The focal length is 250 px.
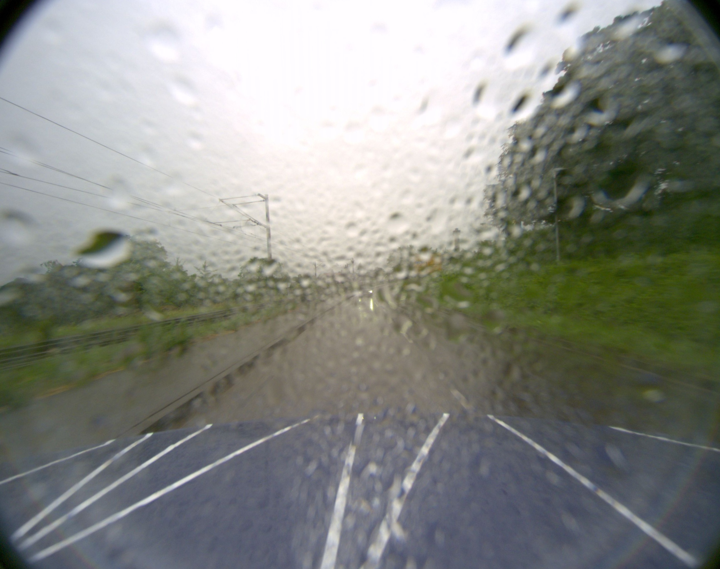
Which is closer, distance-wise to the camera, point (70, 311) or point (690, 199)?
point (690, 199)

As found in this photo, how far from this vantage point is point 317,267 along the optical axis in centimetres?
5459

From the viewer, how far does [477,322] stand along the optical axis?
10.2 meters

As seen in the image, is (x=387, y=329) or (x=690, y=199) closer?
(x=387, y=329)

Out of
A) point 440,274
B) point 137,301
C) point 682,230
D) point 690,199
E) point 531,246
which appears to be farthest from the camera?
point 137,301

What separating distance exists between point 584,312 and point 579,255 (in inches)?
469

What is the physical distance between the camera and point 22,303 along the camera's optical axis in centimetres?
2969

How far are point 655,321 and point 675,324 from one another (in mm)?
554

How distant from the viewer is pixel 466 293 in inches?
606

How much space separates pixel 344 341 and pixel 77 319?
145 ft

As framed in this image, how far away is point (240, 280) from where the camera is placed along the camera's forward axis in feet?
215

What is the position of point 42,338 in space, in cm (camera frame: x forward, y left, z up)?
(1108, 1397, -225)

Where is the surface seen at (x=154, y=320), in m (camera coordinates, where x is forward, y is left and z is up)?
(16.39, 13.42, -2.13)

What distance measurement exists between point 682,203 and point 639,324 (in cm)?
1042

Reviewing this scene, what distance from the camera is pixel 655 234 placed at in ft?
35.5

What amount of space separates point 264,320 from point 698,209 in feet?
61.3

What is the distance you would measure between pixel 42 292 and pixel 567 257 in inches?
2105

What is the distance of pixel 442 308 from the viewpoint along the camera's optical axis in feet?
48.8

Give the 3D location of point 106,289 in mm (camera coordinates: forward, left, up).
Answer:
(35083, 35358, -359)

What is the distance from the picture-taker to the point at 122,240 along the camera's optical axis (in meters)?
52.8

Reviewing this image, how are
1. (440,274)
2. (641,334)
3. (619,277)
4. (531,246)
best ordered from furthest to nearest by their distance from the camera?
(440,274)
(531,246)
(619,277)
(641,334)

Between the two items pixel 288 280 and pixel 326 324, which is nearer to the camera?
pixel 326 324

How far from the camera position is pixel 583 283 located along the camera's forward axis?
8139 mm
